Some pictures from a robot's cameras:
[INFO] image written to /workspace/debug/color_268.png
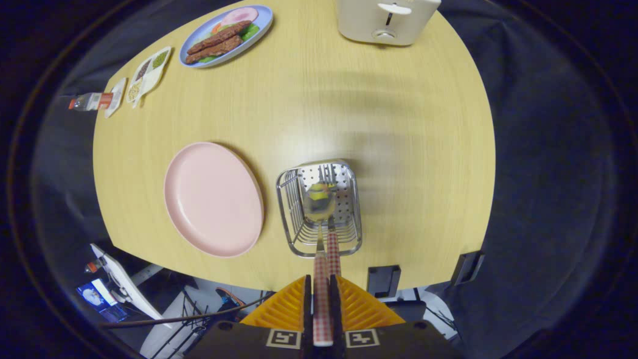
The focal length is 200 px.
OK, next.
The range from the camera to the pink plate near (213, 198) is 30.0 cm.
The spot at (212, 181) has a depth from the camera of 29.4 cm.
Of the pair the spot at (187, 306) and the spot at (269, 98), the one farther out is the spot at (187, 306).
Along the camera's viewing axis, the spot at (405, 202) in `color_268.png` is 27.7 cm out.
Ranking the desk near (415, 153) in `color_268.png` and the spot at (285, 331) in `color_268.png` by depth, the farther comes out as the desk near (415, 153) in `color_268.png`.
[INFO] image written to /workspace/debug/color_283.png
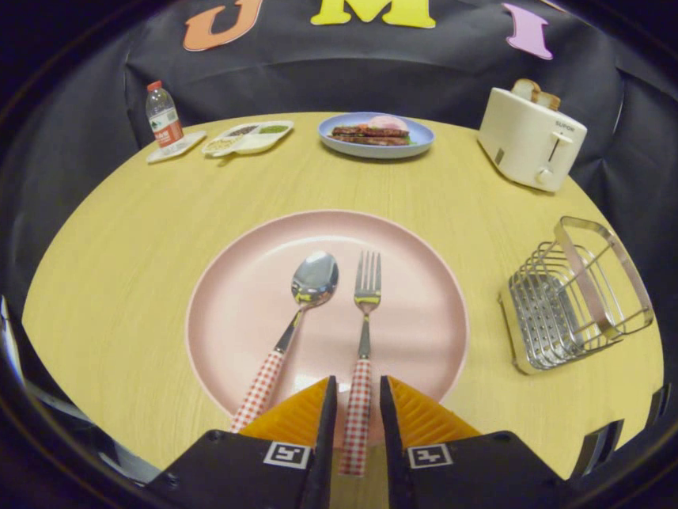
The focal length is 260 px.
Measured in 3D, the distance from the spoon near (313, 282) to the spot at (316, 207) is 12.0 cm.
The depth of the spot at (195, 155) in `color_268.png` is 28.4 cm.
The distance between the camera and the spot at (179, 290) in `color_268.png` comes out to 104.8 cm.
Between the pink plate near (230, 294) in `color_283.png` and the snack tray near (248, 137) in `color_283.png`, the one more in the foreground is the pink plate.
